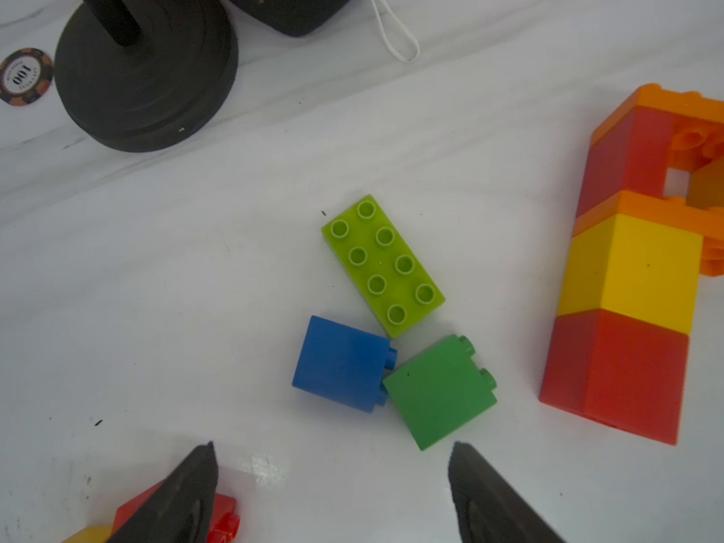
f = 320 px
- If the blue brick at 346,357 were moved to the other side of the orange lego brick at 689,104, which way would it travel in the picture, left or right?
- Right.
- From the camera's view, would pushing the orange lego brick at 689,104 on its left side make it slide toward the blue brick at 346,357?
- No.
